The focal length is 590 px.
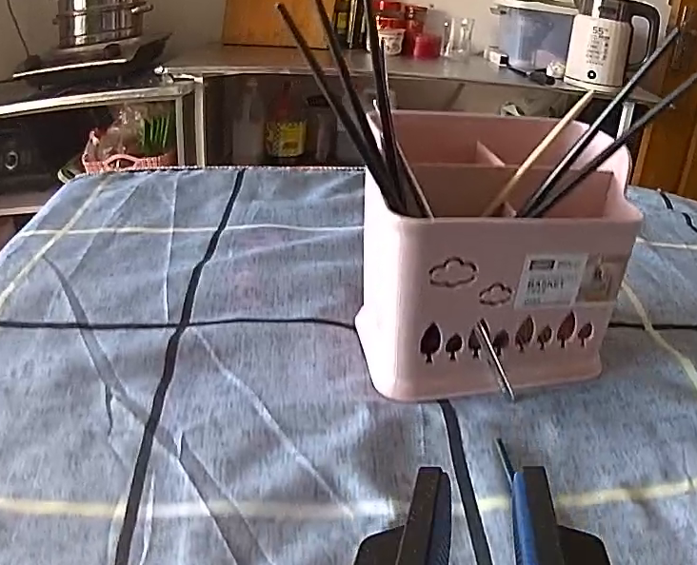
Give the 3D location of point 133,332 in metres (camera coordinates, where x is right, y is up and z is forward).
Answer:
(-0.146, -0.030, 0.375)

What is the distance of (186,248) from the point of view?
19.01 inches

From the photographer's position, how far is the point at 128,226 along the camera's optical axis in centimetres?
52.2

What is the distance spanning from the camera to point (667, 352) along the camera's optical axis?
1.162 ft

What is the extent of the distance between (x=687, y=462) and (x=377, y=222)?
21.5cm

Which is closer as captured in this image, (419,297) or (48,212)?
(419,297)

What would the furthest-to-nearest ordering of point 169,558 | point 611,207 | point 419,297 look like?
point 611,207 → point 419,297 → point 169,558

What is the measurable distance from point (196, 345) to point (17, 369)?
126mm

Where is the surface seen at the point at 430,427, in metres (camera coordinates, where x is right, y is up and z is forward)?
(0.042, -0.076, 0.299)

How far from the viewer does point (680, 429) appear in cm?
29.1

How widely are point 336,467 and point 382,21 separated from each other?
57.80 inches

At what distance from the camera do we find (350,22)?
1526 millimetres

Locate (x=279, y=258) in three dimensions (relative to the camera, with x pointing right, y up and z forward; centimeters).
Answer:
(-5.5, 1.9, 45.9)

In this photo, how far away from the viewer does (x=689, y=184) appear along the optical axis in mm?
1438

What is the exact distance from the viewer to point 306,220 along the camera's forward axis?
1.738 ft

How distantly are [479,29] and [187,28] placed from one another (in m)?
0.852

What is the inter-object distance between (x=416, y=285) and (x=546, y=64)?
4.355 feet

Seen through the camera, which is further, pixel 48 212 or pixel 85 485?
pixel 48 212

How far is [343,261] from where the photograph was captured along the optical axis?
0.455 m

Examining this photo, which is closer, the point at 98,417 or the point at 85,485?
the point at 85,485

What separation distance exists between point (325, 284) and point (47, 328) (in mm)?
208

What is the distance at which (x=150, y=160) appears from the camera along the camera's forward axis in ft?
4.236

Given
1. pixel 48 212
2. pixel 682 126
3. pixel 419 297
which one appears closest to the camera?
pixel 419 297
